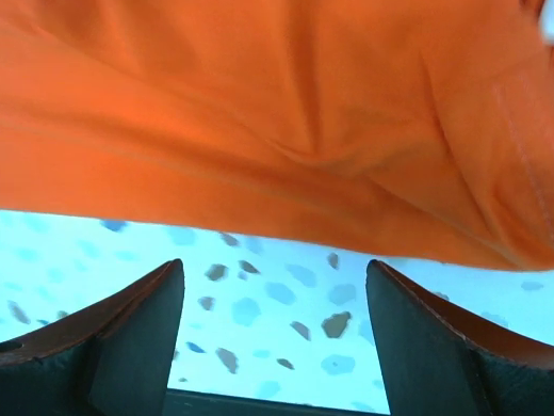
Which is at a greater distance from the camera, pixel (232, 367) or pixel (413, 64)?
pixel (232, 367)
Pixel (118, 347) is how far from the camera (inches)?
3
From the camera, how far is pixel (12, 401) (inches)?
2
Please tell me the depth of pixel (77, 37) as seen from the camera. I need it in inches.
7
